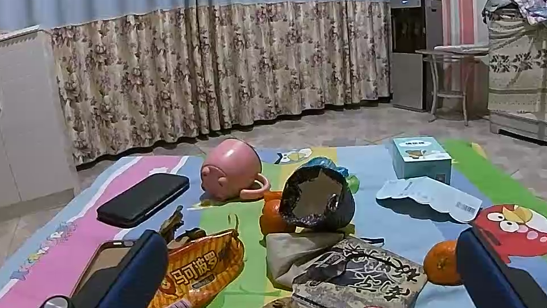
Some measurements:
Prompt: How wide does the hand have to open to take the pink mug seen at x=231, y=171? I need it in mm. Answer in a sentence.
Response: The pink mug seen at x=231, y=171 is approximately 89 mm in width.

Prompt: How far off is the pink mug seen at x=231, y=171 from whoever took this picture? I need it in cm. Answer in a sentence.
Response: The z-distance from the camera to the pink mug seen at x=231, y=171 is 48.4 cm.

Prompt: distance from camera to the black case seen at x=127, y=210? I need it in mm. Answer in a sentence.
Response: The black case seen at x=127, y=210 sits 438 mm from the camera.

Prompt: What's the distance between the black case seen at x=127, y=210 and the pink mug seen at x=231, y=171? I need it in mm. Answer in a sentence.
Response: The straight-line distance between the black case seen at x=127, y=210 and the pink mug seen at x=231, y=171 is 162 mm.

